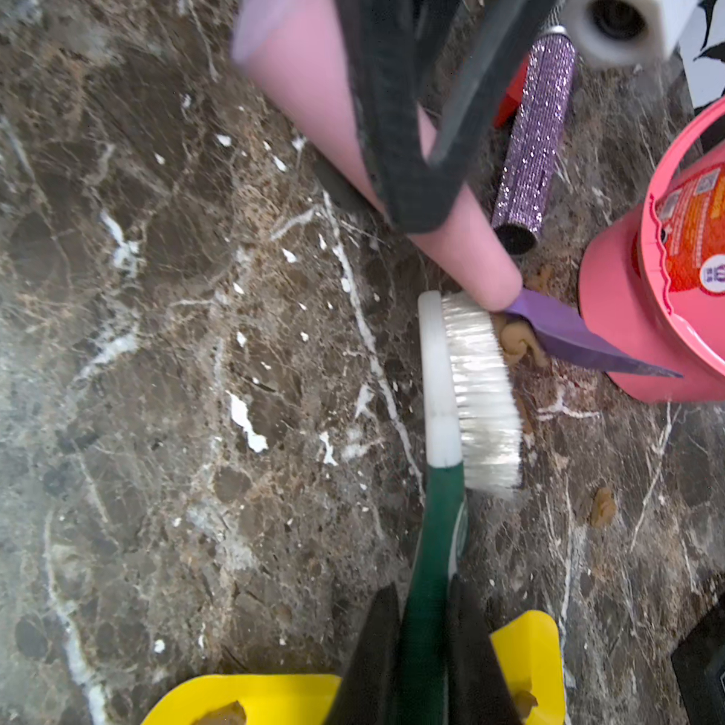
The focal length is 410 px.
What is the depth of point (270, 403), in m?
0.22
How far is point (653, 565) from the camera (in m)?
0.34
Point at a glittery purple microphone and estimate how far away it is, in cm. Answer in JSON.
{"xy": [532, 154], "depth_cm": 30.5}
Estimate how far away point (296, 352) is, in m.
0.23
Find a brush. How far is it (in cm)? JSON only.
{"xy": [472, 411], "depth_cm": 12.0}
